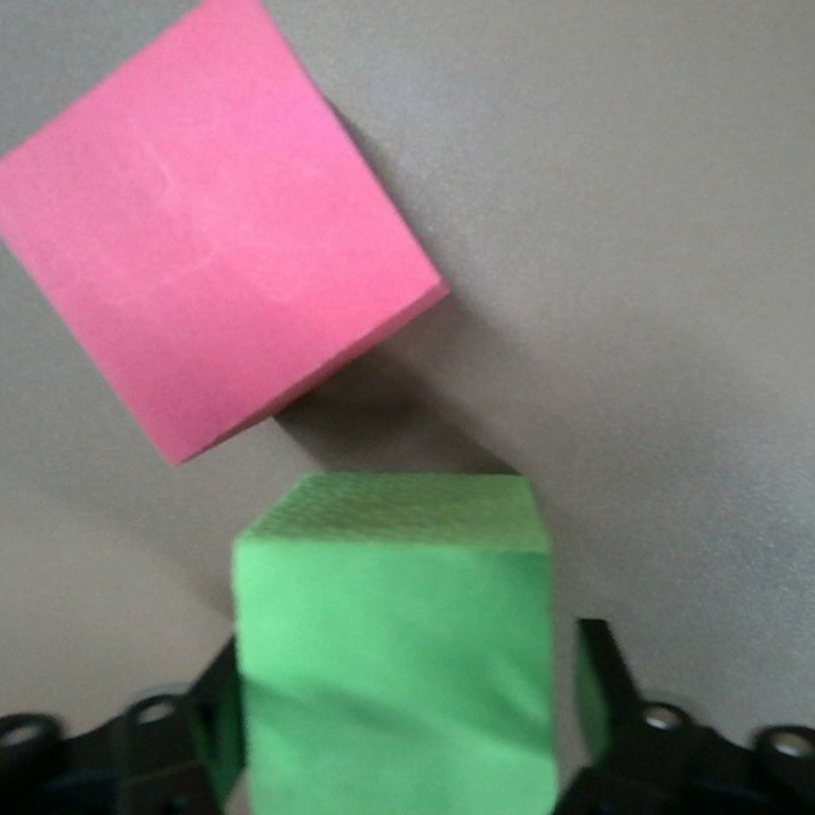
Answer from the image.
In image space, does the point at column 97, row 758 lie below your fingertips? Yes.
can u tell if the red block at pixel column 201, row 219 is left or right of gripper The answer is left.
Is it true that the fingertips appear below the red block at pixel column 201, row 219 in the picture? Yes.
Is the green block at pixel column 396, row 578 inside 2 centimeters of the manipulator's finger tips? no
